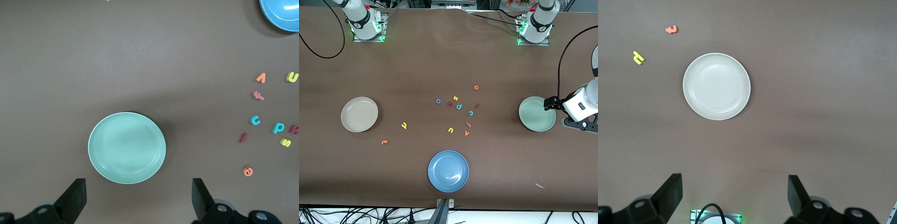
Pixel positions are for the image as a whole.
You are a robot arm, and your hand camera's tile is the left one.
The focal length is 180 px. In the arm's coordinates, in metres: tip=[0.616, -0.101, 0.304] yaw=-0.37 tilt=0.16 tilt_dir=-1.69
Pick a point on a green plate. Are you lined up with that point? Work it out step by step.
Green plate: at (126, 147)
Going straight down, the gripper lands at: (141, 108)
Gap right in the image ≈ -0.043 m
Gap up in the image ≈ -0.102 m
Image right, in the arm's axes = (cos(yaw), sin(yaw)) = (cos(-0.37), sin(-0.37)) = (0.932, -0.362)
Image up, in the arm's axes = (-sin(yaw), cos(yaw)) = (0.362, 0.932)
Move = gap right · image right + gap up · image up = -0.043 · (0.932, -0.362) + (-0.102) · (0.362, 0.932) = (-0.077, -0.079) m
Goal = tip + move = (0.616, -0.101) + (-0.077, -0.079) = (0.539, -0.180) m
Distance to move = √((-0.077)² + (-0.079)²) = 0.110 m
Lined up (within 0.02 m)? 0.110 ≥ 0.02, so no
